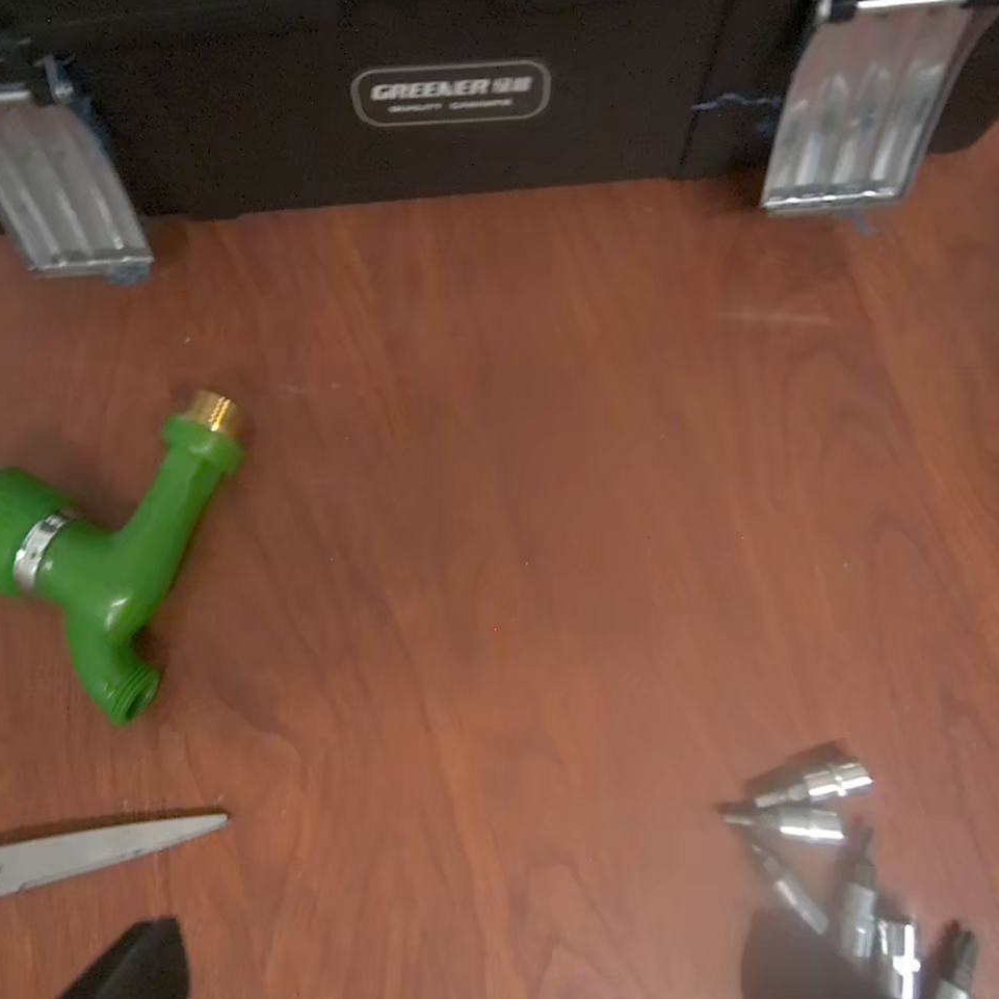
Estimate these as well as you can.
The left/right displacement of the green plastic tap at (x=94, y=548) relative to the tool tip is 0.124 meters left.
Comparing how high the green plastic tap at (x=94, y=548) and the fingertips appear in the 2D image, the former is higher.
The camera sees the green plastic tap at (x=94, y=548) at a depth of 0.231 meters.
